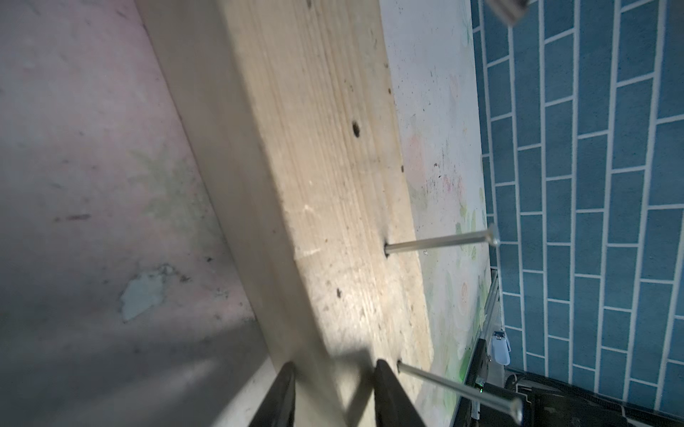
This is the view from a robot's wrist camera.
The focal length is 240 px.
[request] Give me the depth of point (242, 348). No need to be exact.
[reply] 10 cm.
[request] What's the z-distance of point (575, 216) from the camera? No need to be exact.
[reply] Around 45 cm.
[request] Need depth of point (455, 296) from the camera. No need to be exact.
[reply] Estimated at 32 cm.
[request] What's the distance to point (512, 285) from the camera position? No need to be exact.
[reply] That's 57 cm.
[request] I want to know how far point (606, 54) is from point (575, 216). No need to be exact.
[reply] Roughly 25 cm in a straight line.
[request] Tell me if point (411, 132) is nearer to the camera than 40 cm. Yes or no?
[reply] yes
